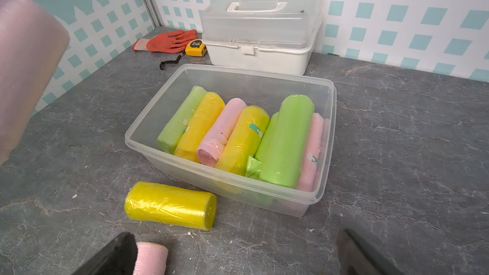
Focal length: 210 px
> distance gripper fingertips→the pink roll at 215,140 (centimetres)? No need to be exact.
About 25 centimetres from the pink roll at 215,140.
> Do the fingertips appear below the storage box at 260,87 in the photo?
Yes.
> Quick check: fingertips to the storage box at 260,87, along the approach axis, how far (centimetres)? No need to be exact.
Around 33 centimetres to go.
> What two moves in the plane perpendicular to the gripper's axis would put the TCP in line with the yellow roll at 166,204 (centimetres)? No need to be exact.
The gripper should go 10 centimetres left and 13 centimetres down.
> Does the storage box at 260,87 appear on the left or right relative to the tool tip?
Confirmed: right.
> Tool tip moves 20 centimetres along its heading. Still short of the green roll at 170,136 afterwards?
Yes
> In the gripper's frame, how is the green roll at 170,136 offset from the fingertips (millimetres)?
Measured from the fingertips in the end effector's frame, the green roll at 170,136 lies 119 millimetres left, 88 millimetres down and 265 millimetres forward.
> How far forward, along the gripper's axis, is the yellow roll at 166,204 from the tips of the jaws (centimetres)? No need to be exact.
16 centimetres along the approach axis.
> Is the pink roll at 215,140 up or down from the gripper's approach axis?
For pointing at the pink roll at 215,140, the required vertical shift in the tool frame is down.
